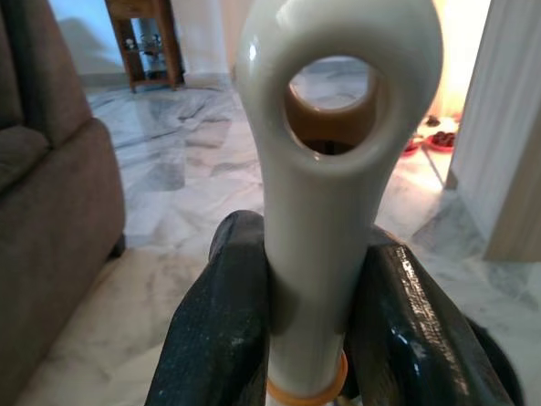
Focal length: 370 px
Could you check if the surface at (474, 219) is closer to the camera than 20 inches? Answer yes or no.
No
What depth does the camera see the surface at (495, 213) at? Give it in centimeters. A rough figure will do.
100 centimeters
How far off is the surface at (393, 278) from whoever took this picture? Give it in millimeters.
70 millimeters
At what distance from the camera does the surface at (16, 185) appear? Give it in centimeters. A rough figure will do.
82 centimeters
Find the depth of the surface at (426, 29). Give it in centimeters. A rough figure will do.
7 centimeters
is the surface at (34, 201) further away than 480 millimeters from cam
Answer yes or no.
Yes
